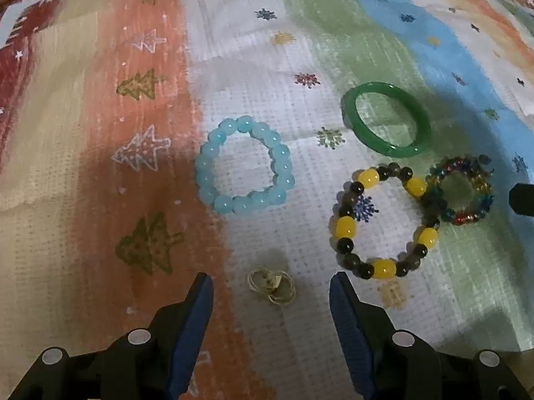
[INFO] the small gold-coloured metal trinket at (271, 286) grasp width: 18 mm
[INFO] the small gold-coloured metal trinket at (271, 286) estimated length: 25 mm
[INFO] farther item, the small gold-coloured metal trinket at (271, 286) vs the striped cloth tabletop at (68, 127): the striped cloth tabletop
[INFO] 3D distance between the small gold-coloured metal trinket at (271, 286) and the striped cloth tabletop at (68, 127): 195 mm
